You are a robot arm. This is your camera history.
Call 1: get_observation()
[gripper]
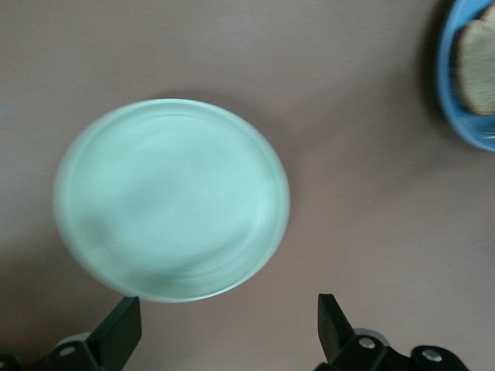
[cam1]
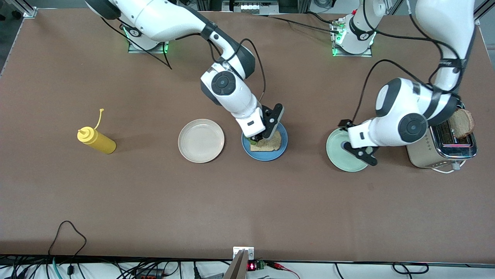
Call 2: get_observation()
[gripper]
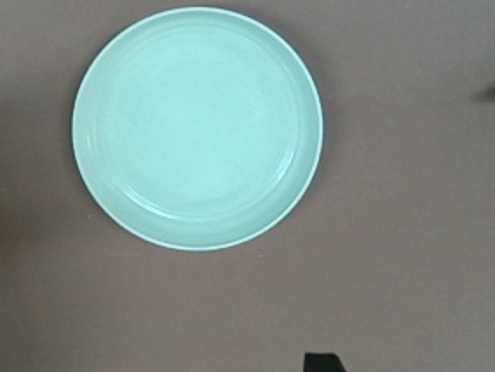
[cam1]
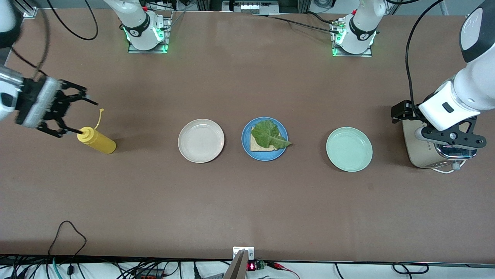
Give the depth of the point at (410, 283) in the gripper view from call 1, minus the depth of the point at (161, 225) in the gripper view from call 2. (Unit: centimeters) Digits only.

-18.9

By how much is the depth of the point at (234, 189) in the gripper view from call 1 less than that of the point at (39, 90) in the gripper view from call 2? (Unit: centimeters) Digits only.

24.6

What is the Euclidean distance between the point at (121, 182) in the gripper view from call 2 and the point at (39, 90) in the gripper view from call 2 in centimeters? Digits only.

10.2

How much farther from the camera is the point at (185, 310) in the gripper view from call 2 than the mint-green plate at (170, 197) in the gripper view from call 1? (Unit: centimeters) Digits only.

32.6

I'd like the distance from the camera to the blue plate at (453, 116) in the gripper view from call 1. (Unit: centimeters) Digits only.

28.8

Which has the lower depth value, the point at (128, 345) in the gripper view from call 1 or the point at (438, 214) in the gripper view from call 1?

point at (128, 345) in the gripper view from call 1

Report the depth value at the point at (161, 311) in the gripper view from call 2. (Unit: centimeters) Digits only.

60.9

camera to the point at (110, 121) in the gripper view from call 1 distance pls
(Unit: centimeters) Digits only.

24.5

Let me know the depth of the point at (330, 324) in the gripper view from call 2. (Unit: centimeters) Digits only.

62.6

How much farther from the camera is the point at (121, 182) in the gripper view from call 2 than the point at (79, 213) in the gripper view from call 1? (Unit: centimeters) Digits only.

28.7

